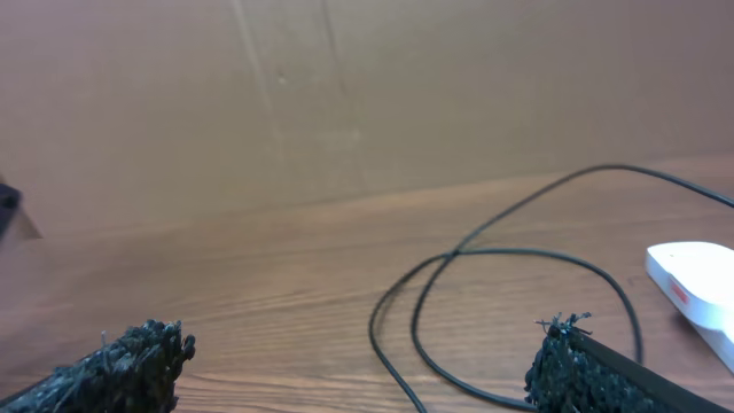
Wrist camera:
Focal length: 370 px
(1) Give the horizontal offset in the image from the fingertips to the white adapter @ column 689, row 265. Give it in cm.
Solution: 26.7 centimeters to the right.
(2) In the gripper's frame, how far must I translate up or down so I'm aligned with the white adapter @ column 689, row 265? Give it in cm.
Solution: 10.0 centimeters down.
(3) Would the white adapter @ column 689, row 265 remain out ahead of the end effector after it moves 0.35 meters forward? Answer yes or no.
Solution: No.
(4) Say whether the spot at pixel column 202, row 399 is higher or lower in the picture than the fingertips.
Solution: Lower.
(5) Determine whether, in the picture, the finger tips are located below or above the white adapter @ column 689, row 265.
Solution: Below.
